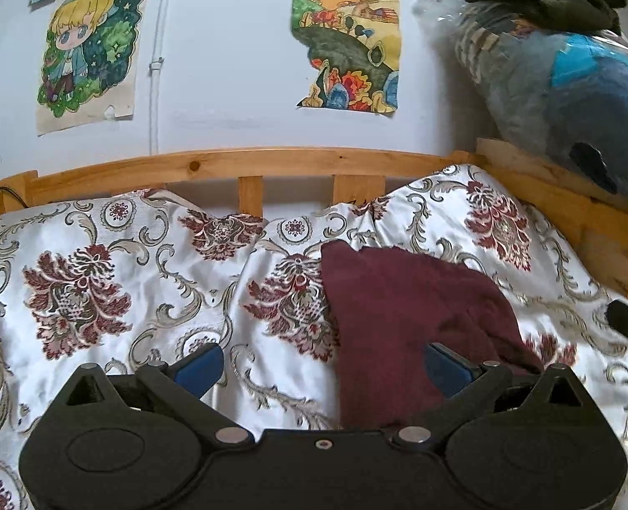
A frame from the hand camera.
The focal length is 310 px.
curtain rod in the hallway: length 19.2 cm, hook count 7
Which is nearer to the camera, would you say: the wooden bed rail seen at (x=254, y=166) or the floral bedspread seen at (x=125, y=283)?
floral bedspread
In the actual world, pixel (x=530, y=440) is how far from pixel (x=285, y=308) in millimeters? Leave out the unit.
356
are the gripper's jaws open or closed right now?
open
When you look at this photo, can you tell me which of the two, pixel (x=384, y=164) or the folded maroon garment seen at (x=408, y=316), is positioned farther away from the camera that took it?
pixel (x=384, y=164)
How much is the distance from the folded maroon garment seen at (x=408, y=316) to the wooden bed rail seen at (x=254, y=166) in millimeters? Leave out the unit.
404
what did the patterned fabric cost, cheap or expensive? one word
Unknown
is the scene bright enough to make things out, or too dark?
bright enough
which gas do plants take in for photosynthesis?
carbon dioxide
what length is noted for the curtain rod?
19.2 cm
